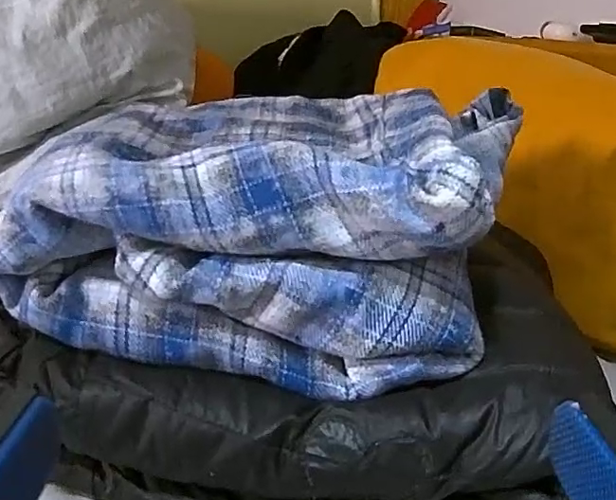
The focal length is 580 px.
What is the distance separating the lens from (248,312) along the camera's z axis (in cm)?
19.1

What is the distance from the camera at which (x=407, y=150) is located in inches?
8.64

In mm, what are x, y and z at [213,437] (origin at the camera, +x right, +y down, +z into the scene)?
(-30, 61, 180)

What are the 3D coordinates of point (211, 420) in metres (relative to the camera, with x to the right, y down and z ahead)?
(-0.031, 0.055, 0.181)

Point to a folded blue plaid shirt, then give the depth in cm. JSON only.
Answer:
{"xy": [253, 231], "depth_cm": 18.2}

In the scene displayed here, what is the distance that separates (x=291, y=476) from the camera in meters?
0.182

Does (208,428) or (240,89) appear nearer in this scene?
(208,428)

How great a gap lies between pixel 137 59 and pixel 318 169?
1.576 feet

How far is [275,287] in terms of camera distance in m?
0.186

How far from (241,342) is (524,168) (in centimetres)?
33.4

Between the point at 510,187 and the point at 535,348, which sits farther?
the point at 510,187

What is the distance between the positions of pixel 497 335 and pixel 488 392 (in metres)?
0.032

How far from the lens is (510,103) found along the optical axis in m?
0.286

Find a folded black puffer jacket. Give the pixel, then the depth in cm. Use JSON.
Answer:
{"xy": [311, 440], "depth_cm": 18.2}

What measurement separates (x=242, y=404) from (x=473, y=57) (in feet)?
1.643

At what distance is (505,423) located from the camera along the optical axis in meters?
0.180

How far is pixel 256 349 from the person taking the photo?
0.643 ft

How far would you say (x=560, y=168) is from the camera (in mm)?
415

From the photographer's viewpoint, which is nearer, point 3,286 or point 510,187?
point 3,286

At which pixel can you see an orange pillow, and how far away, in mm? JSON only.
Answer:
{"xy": [595, 174], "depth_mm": 385}
